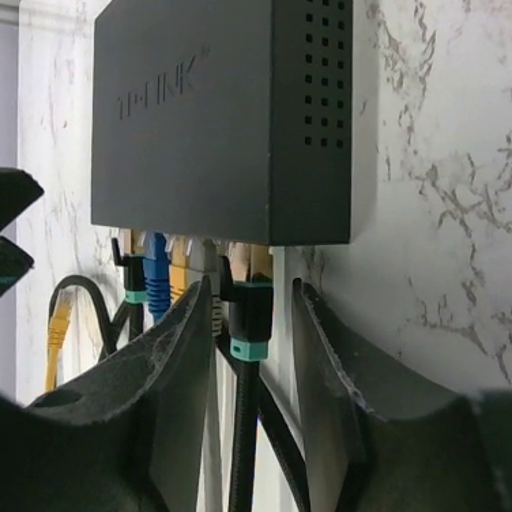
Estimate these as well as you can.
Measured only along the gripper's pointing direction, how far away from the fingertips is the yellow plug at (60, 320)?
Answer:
11.7 cm
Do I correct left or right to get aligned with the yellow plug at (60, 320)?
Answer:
left
